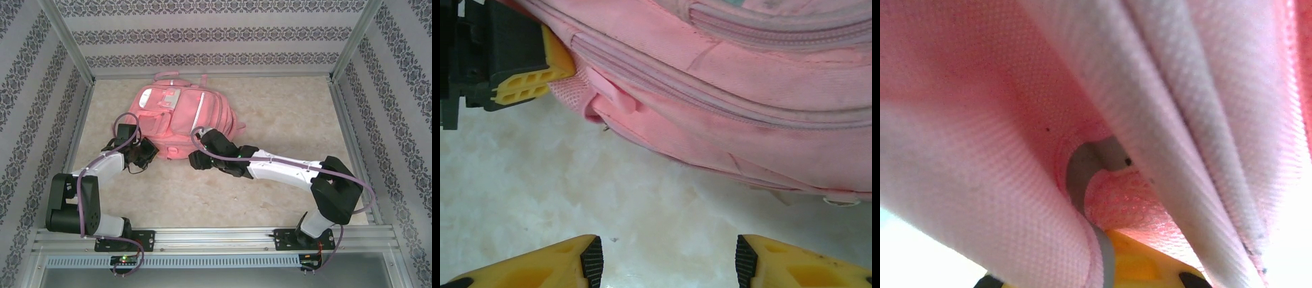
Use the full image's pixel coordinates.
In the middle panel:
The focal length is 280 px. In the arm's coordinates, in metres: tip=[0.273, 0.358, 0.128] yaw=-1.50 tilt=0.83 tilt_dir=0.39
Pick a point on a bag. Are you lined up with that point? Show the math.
Bag: pixel (760, 76)
Where the gripper would land if lowered straight down: (722, 242)
Gap right in the picture ≈ 0.036 m
Gap up in the picture ≈ 0.069 m
Picture right, in the arm's axes = (cos(yaw), sin(yaw)) = (cos(-1.50), sin(-1.50)) = (0.071, -0.997)
Picture up, in the arm's axes = (-sin(yaw), cos(yaw)) = (0.997, 0.071)
Move = gap right * picture right + gap up * picture up = 0.036 * (0.071, -0.997) + 0.069 * (0.997, 0.071) = (0.071, -0.031) m
Target = tip + move = (0.273, 0.358) + (0.071, -0.031) = (0.344, 0.327) m
Length of the move = sqrt(0.071^2 + (-0.031)^2) = 0.077 m
Lined up (within 0.02 m)? 0.077 >= 0.02, so no
